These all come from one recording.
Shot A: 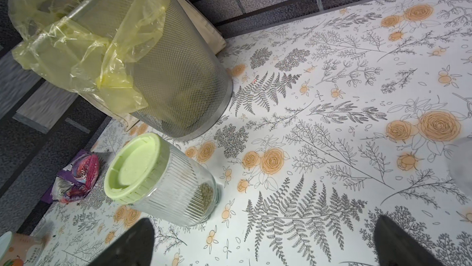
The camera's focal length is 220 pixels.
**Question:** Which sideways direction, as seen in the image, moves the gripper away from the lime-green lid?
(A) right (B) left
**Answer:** A

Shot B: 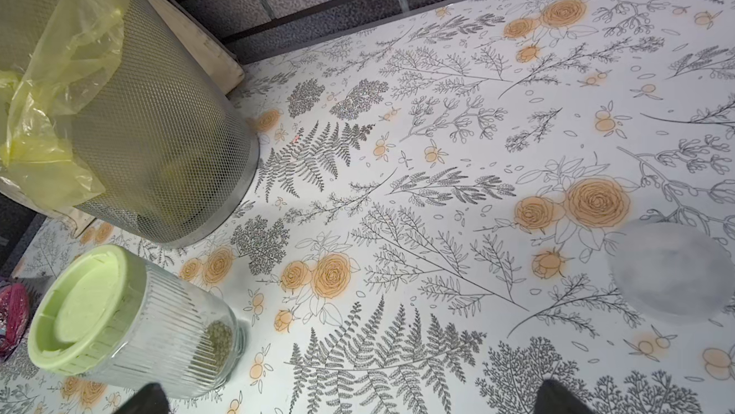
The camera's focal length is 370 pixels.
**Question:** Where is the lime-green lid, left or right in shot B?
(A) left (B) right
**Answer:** A

